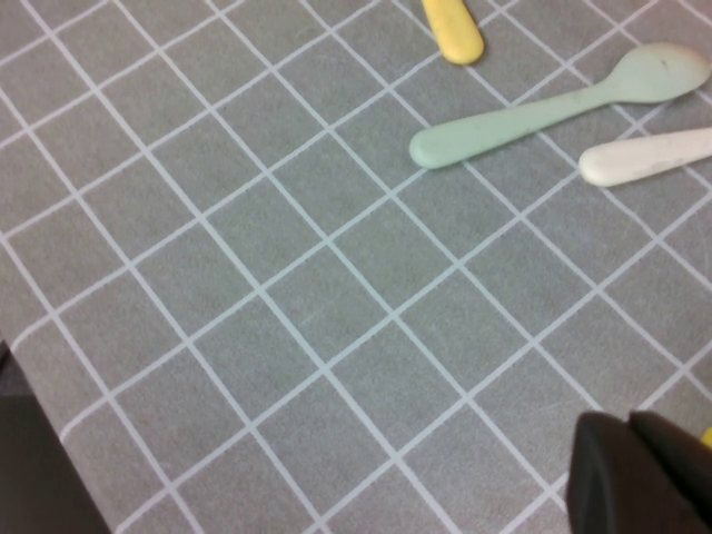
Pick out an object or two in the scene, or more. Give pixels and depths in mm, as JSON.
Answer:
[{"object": "yellow fork", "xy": [451, 28], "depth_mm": 356}, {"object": "mint-green spoon", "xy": [556, 106], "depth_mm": 337}, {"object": "cream-white knife", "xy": [651, 156], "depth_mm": 320}]

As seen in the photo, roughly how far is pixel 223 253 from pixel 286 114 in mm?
83

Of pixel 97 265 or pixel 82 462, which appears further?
pixel 97 265

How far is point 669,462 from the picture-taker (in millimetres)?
96

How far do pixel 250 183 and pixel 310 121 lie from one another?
1.79 inches

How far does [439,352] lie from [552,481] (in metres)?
0.069

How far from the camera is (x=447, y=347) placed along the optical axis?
29.7 centimetres

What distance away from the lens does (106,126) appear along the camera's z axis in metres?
0.346

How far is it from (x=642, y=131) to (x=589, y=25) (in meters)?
0.071

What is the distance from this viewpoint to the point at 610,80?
1.119 feet

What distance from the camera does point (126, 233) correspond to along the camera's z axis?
32.3cm

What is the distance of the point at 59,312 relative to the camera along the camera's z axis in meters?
0.309

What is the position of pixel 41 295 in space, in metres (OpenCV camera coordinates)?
(-0.143, 0.006, 0.312)

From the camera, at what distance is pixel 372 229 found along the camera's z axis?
0.320m

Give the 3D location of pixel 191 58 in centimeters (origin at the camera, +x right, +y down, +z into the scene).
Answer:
(-8.6, -11.9, 36.1)

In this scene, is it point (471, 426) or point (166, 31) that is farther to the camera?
point (166, 31)

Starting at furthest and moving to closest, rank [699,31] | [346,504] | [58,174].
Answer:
[699,31], [58,174], [346,504]

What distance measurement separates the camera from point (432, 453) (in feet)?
0.920
